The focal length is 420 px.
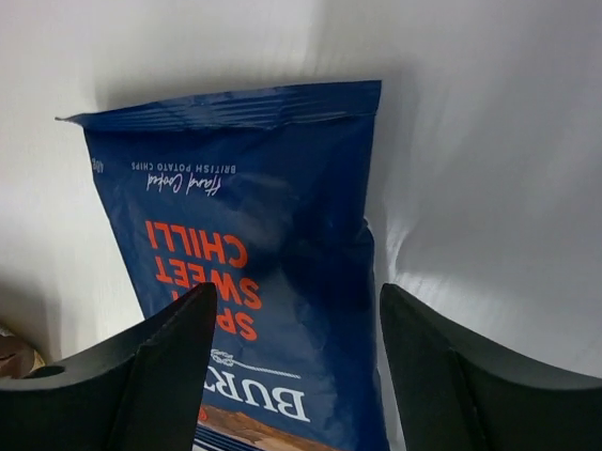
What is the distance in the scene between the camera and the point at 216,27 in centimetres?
15.5

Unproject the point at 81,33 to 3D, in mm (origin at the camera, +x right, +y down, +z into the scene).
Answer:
(-95, -83, 182)

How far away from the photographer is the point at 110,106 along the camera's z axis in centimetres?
19.1

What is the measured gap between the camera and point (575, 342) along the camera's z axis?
5.72 inches

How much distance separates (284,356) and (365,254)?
55 millimetres

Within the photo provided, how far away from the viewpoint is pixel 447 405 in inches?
3.10

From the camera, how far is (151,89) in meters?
0.178

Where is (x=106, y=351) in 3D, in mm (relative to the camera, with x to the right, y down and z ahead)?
(-40, 26, 84)

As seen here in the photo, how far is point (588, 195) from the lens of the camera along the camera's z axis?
0.414 feet

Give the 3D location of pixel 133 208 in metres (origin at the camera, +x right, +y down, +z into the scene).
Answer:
(-0.072, -0.007, 0.178)

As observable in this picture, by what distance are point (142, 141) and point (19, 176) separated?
0.128 metres

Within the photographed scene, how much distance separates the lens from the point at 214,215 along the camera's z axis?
0.508 feet

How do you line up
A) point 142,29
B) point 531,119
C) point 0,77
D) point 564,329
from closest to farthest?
point 531,119, point 564,329, point 142,29, point 0,77

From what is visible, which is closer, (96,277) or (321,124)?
(321,124)

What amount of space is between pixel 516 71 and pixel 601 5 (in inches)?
0.92

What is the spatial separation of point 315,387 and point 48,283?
206 mm

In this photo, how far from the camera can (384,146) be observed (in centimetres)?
14.6

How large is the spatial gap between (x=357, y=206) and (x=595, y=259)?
7.8cm

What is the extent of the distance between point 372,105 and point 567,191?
0.066 meters

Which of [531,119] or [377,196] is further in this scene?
[377,196]

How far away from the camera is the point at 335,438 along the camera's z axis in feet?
0.595

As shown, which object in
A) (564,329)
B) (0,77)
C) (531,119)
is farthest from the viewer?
(0,77)

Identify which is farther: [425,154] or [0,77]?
[0,77]
